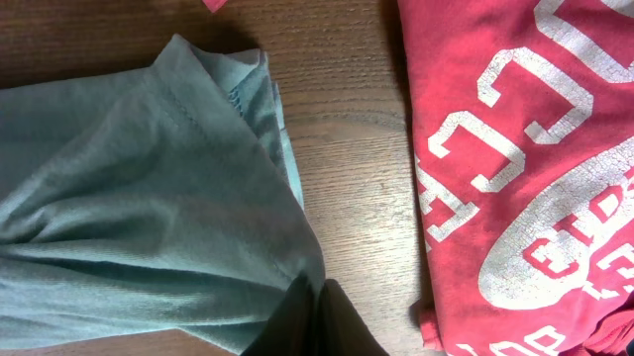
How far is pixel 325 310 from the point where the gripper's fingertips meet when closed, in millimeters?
22

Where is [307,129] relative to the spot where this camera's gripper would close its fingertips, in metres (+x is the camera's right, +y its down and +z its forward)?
(-0.003, -0.061, 0.076)

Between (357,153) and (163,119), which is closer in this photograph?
(163,119)

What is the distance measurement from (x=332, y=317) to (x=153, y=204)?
122 mm

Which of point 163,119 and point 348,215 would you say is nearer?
point 163,119

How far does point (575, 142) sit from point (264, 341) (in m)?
0.16

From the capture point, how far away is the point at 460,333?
8.42 inches

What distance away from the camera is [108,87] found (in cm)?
14.7

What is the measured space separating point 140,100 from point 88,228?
7.1 cm

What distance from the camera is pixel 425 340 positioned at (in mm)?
238

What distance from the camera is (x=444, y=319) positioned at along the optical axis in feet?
0.71

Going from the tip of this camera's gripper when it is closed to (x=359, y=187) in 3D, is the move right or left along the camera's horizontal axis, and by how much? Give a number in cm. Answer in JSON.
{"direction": "right", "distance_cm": 2.7}

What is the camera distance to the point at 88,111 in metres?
0.15

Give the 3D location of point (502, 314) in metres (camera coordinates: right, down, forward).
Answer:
(0.114, 0.083, 0.192)

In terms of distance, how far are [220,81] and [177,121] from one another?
0.092ft

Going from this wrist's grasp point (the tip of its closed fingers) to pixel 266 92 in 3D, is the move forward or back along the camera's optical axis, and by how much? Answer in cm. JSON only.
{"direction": "forward", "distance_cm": 5.7}

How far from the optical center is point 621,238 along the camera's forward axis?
17.4 cm

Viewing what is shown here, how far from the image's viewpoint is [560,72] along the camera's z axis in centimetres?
13.9

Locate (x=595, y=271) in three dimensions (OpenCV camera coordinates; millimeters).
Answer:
(162, 54, 182)

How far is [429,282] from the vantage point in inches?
9.12

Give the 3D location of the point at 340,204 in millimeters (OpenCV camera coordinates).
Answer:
(16, 16, 193)

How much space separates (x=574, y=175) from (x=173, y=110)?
19.2 cm

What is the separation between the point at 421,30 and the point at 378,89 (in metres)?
0.04

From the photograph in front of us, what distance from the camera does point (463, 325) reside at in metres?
0.21

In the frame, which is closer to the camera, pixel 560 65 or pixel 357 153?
pixel 560 65
